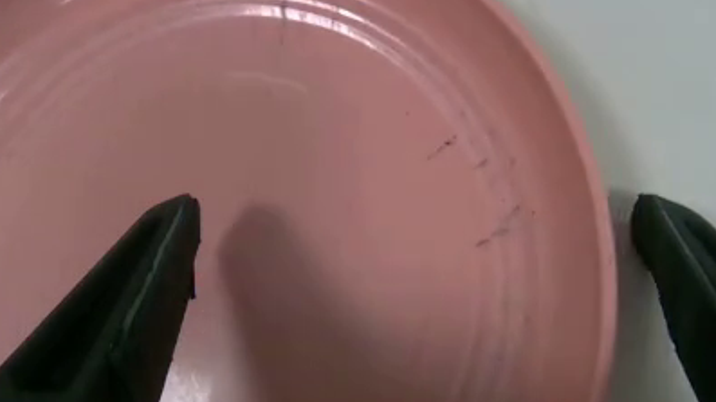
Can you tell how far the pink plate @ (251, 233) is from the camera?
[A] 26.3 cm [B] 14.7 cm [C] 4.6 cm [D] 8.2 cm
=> B
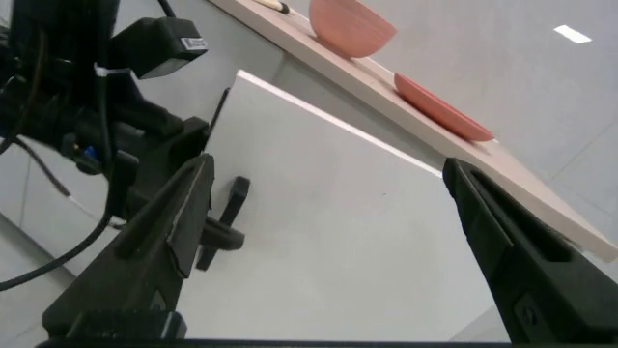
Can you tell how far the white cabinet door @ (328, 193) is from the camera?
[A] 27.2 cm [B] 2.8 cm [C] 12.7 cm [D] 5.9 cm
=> A
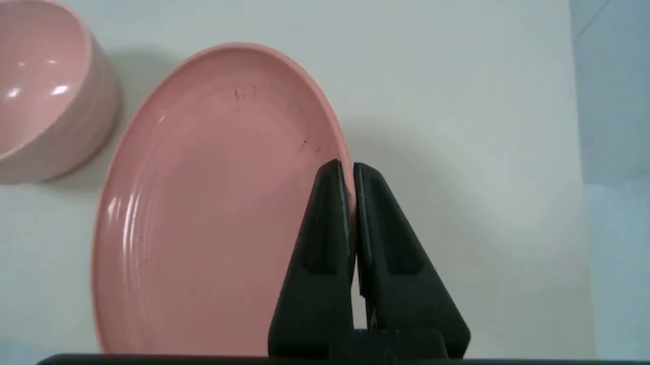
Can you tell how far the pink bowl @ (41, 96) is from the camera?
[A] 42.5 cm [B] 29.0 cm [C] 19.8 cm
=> B
